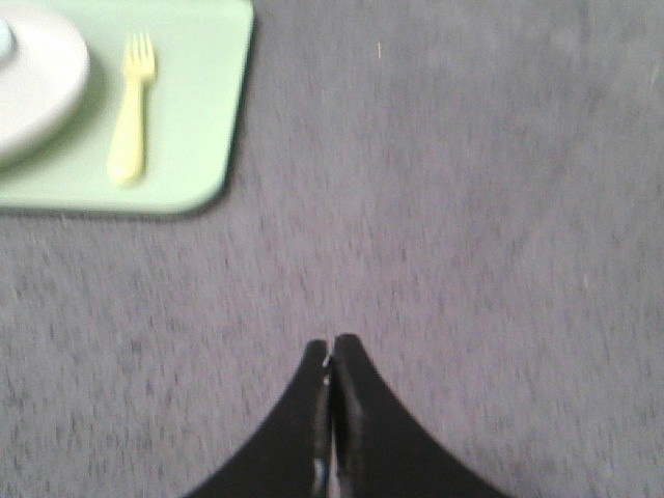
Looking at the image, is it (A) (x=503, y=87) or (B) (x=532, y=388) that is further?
(A) (x=503, y=87)

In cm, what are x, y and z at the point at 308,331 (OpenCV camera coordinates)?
(-1.1, 5.3, 28.8)

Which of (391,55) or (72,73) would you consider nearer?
(72,73)

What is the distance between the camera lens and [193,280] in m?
0.31

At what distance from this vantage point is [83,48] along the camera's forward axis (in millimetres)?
405

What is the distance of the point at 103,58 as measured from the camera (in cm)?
44.0

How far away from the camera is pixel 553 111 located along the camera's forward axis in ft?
1.38

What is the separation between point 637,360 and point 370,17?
0.38 metres

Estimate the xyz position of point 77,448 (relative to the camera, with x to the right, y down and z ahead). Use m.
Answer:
(-0.120, 0.101, 0.245)

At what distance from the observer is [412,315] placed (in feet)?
0.97

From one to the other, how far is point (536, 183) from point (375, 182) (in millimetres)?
116

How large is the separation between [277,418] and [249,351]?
204 mm

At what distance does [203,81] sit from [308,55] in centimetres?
9.7

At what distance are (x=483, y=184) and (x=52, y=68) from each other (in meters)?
0.36

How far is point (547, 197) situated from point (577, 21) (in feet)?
0.84

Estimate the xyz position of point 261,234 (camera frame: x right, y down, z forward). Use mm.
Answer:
(-43, -1, 330)

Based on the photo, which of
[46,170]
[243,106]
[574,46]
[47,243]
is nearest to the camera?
[47,243]

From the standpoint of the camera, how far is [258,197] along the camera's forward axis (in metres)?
0.35

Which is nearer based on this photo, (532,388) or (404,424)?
(404,424)

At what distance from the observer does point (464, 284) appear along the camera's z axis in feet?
1.02

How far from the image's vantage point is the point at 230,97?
0.41 m

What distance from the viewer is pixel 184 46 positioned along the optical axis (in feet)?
1.49

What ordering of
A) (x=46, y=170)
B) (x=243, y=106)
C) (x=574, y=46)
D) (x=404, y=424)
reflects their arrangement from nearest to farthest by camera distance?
1. (x=404, y=424)
2. (x=46, y=170)
3. (x=243, y=106)
4. (x=574, y=46)
